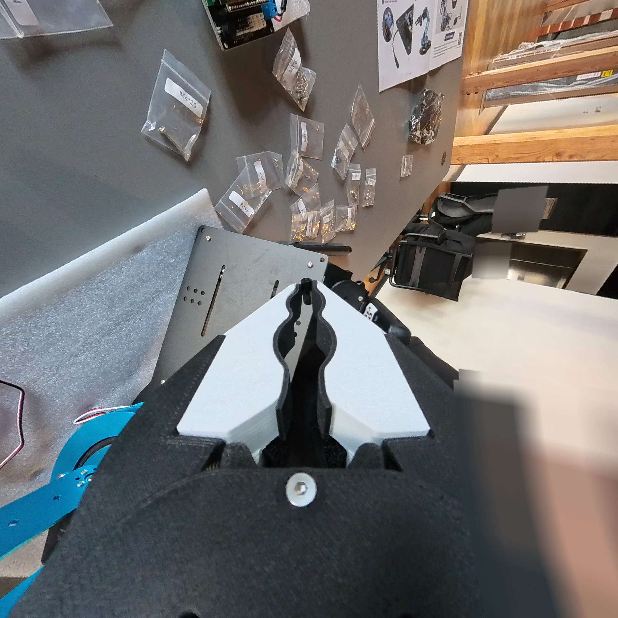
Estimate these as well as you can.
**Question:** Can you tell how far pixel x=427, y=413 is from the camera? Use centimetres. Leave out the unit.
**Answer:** 6.8

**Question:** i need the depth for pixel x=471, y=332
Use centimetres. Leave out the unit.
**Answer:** 245.8

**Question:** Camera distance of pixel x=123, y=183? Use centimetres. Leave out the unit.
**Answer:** 19.5

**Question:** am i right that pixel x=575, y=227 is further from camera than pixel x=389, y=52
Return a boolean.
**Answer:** true

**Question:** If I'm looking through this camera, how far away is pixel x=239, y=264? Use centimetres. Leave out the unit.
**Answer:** 23.6

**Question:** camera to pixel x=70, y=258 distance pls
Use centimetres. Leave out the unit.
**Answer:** 18.5

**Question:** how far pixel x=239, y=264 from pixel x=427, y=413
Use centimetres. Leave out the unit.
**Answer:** 20.4

